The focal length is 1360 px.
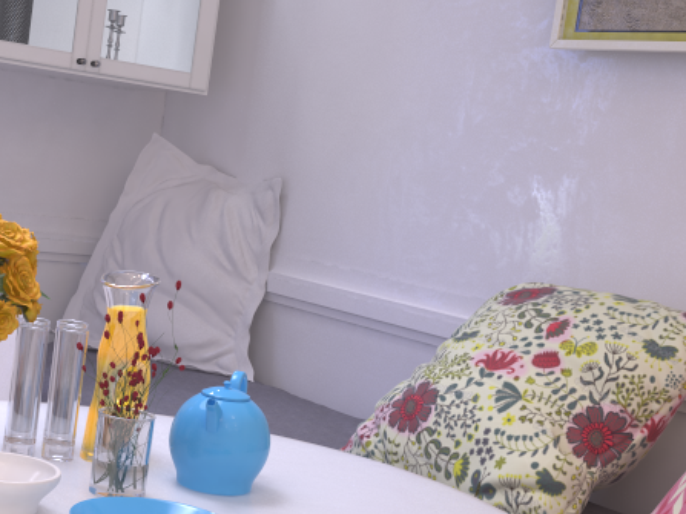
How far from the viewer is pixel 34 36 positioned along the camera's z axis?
3.45 metres

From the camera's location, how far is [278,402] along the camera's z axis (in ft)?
11.2

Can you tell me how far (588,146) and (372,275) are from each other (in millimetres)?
705

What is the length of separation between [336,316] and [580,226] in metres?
0.79

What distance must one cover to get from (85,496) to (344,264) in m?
1.90

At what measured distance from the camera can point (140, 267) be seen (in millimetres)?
3812

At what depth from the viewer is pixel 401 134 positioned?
11.2 feet

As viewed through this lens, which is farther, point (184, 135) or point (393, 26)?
point (184, 135)

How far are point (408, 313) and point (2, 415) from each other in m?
1.42

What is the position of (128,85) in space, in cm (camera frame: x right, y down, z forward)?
(-61, -49, 383)

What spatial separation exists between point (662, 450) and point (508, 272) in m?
0.55

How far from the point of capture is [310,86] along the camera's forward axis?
12.1 ft

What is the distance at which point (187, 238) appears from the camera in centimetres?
380

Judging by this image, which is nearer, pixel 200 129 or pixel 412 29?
pixel 412 29

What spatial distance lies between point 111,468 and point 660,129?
1587 mm

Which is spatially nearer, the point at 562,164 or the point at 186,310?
the point at 562,164

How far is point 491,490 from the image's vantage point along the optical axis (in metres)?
2.48

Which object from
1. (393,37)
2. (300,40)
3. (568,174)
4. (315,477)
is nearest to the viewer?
(315,477)

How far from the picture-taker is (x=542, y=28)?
10.2ft

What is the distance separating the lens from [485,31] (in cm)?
324

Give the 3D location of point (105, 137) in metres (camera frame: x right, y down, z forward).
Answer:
(-0.72, -0.36, 4.08)

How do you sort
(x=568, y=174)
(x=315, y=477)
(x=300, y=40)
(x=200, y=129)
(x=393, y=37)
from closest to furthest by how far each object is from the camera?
1. (x=315, y=477)
2. (x=568, y=174)
3. (x=393, y=37)
4. (x=300, y=40)
5. (x=200, y=129)

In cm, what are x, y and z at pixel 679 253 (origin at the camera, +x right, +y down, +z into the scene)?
(67, 0, 282)
